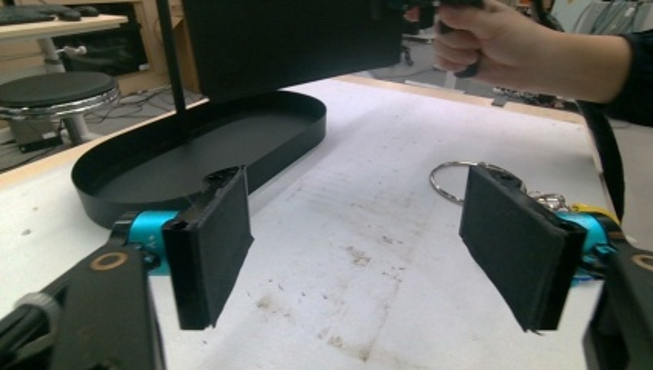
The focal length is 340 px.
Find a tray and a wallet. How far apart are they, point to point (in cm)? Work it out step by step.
Tray: at (191, 147), depth ≈ 38.8 cm
Wallet: at (294, 40), depth ≈ 27.9 cm
Difference across the image ≈ 15.1 cm
Depth difference = 38.8 − 27.9 = 10.9 cm
Straight-line distance = √(difference across the image² + depth difference²) = √(15.1² + 10.9²) = 18.6 cm
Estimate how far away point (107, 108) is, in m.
2.194
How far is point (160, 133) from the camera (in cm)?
37.9
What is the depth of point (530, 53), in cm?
32.1
